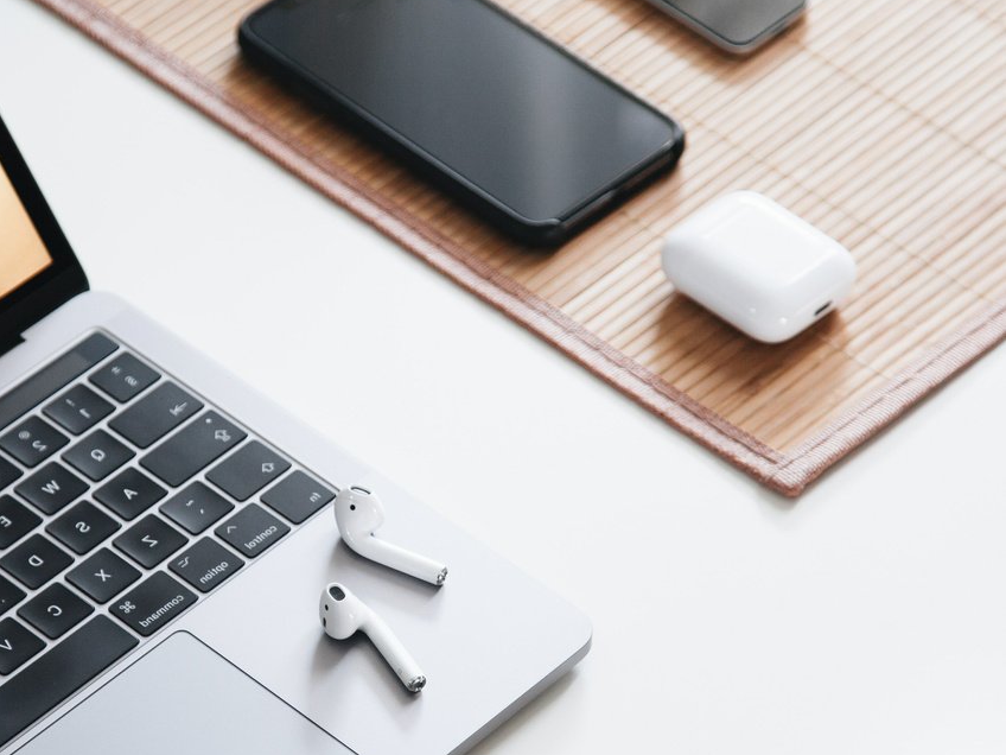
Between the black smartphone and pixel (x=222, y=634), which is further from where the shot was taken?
The black smartphone
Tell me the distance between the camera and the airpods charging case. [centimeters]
~88.6 cm
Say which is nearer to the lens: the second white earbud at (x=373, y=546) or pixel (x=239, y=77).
The second white earbud at (x=373, y=546)
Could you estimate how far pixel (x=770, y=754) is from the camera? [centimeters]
~79.8 cm
